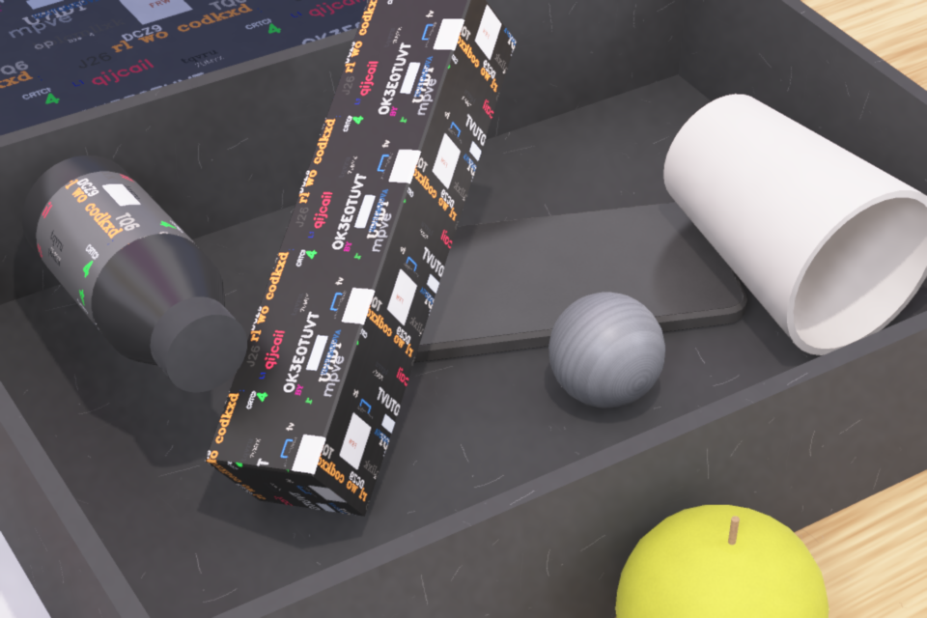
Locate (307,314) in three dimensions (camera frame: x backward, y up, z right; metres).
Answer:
(-0.662, -0.002, -0.053)

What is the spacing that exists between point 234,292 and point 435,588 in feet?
0.731

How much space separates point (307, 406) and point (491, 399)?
0.102 m

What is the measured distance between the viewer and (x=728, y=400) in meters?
0.621

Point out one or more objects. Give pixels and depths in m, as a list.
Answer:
- cup [790,211]: 0.715 m
- box [363,256]: 0.663 m

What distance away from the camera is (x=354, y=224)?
672 mm

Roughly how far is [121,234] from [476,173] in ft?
0.667

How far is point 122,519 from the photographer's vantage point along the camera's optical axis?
2.213 feet

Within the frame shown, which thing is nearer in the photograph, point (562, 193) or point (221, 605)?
point (221, 605)

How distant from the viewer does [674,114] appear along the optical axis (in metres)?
0.872

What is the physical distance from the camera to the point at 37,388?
725mm

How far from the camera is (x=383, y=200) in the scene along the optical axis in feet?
2.201

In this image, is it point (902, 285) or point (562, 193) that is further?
point (562, 193)

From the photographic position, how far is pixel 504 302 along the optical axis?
756 mm

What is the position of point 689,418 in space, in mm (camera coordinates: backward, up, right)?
(-614, -35, 72)

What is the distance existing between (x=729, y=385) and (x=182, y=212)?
23.1 cm

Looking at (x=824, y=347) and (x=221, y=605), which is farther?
(x=824, y=347)

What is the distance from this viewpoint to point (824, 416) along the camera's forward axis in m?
0.647
